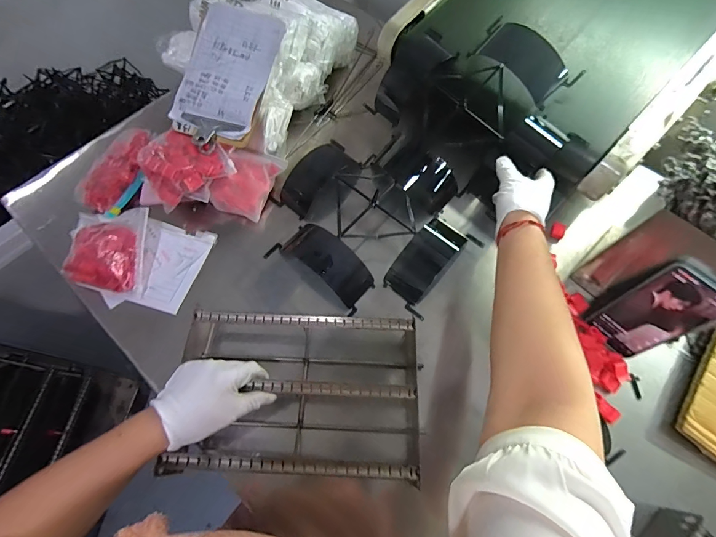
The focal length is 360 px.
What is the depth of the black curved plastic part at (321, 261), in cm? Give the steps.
Edge pixels: (268, 250), (356, 311)
Actual size ≈ 17.6 cm
Size in pixels = √((356 - 268)² + (311 - 250)²) = 107 px
Distance = focal length · actual size / size in pixels = 360 · 17.6 / 107 = 59.2 cm
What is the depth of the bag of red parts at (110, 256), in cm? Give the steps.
Edge pixels: (63, 263), (143, 263)
Actual size ≈ 12.7 cm
Size in pixels = 143 - 63 = 80 px
Distance = focal length · actual size / size in pixels = 360 · 12.7 / 80 = 57.1 cm
